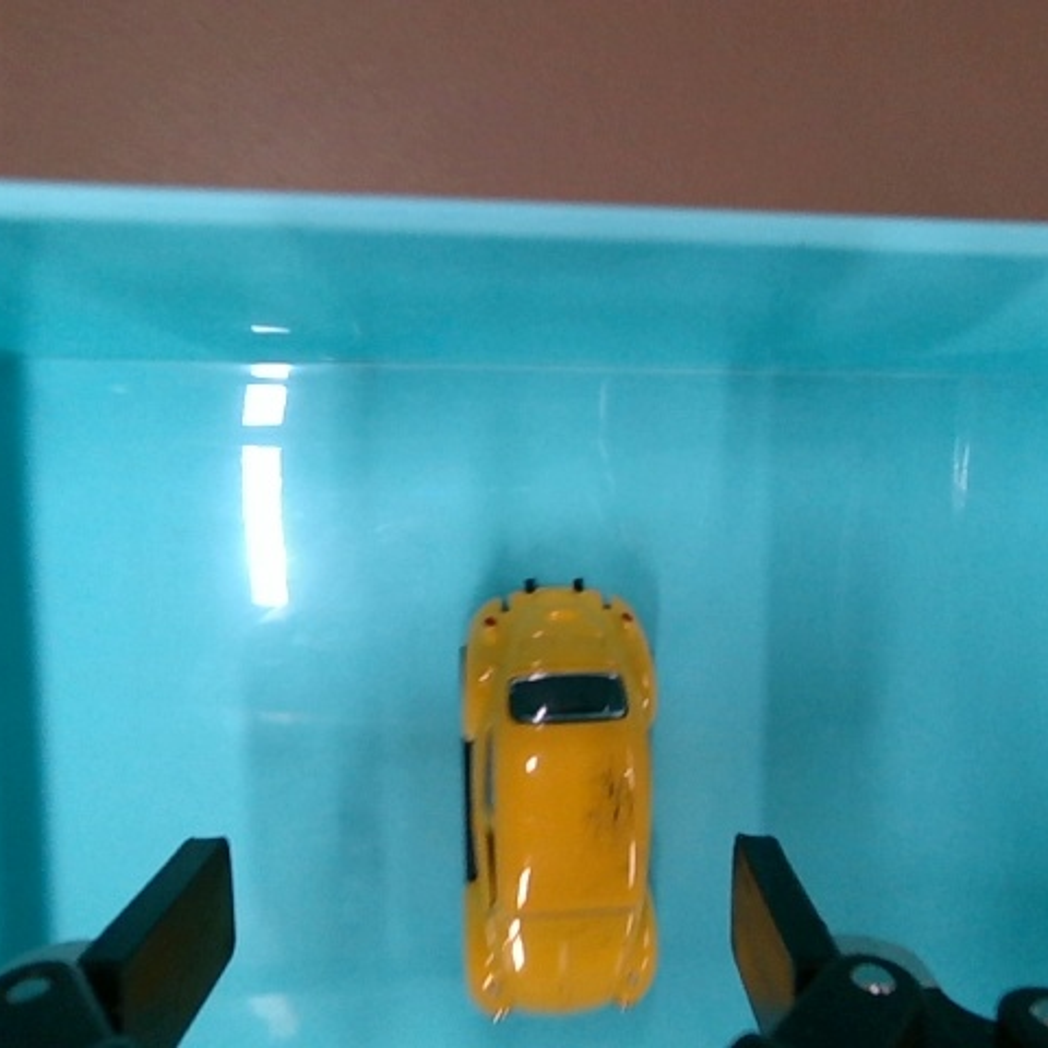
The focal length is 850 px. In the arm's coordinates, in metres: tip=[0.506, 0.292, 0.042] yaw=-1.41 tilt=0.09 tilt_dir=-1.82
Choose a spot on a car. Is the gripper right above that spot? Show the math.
Car: at (560, 798)
Spot straight below the gripper: (483, 832)
Offset right in the image ≈ 0.015 m
Offset up in the image ≈ 0.010 m
Image right, in the arm's axes = (cos(yaw), sin(yaw)) = (cos(-1.41), sin(-1.41)) = (0.160, -0.987)
Image up, in the arm's axes = (-sin(yaw), cos(yaw)) = (0.987, 0.160)
Move = offset right × image right + offset up × image up = 0.015 × (0.160, -0.987) + 0.010 × (0.987, 0.160) = (0.012, -0.013) m
New position = tip + move = (0.506, 0.292) + (0.012, -0.013) = (0.518, 0.279) m
Length of the move = √(0.012² + (-0.013)²) = 0.018 m
Lined up (within 0.02 m)? 0.018 < 0.02, so yes
